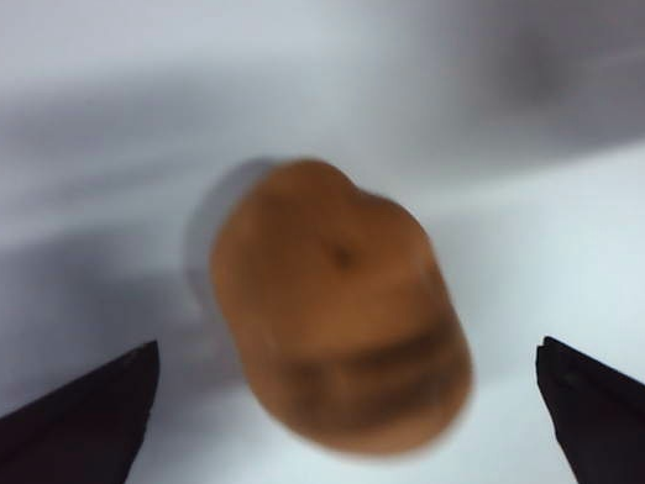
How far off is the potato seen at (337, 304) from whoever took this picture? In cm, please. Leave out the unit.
16.2
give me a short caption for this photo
a blurry, lumpy, rounded object on a pale surface, seen from a gripper's camera.
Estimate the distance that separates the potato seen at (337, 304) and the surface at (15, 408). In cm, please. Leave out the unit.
10.9
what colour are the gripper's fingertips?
black
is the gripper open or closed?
it's open
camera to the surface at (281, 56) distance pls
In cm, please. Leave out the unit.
21.6
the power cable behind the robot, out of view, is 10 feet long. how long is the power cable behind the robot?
the power cable is 10 feet long.
